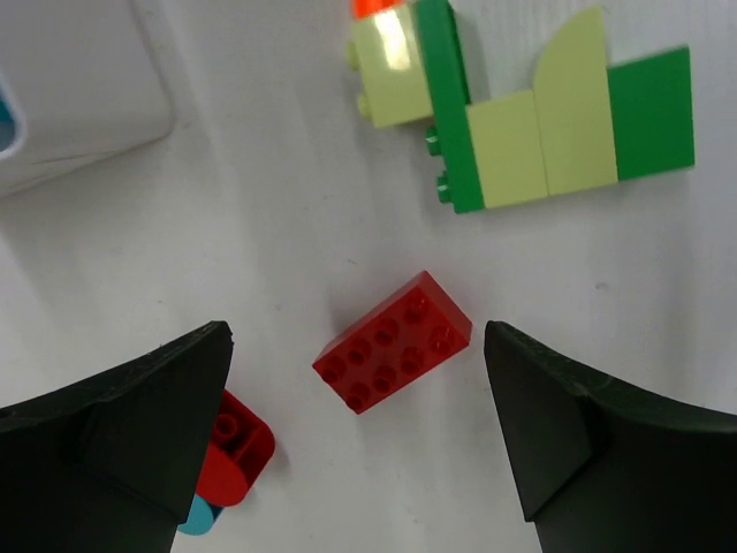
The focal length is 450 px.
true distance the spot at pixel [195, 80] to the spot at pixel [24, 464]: 0.165 m.
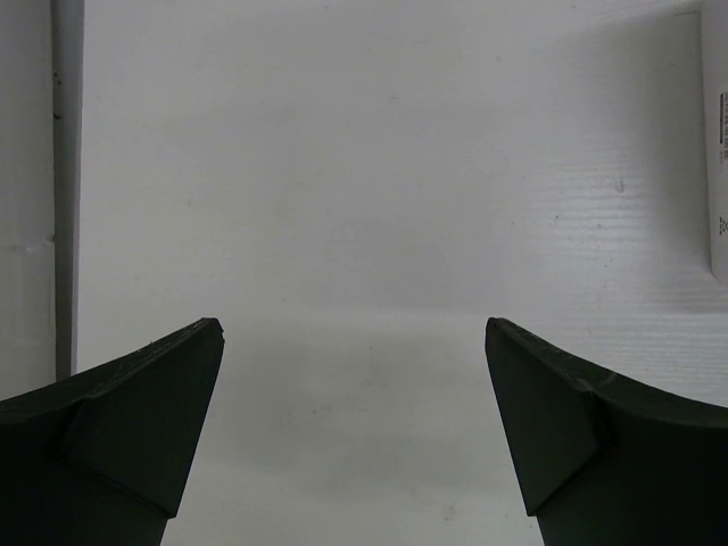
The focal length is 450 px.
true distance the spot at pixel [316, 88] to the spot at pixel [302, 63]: 0.020 m.
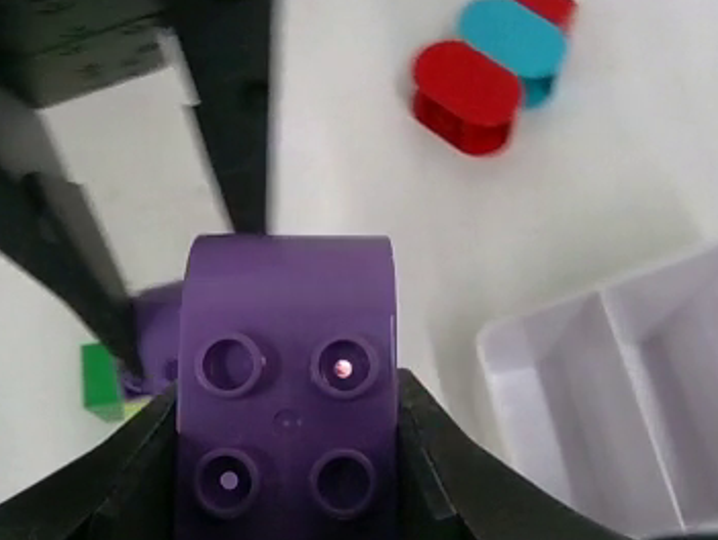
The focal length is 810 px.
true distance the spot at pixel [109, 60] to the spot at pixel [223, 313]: 0.103 m.
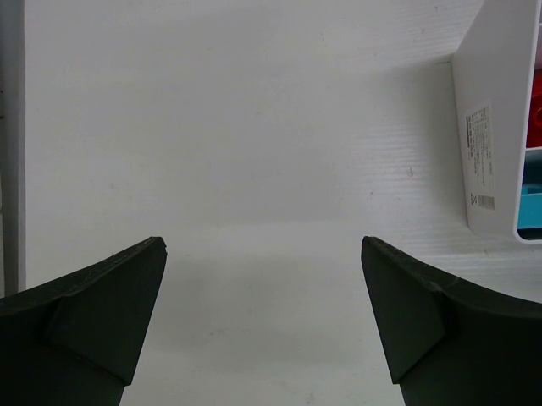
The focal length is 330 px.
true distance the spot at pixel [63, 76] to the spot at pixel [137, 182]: 0.138 m.
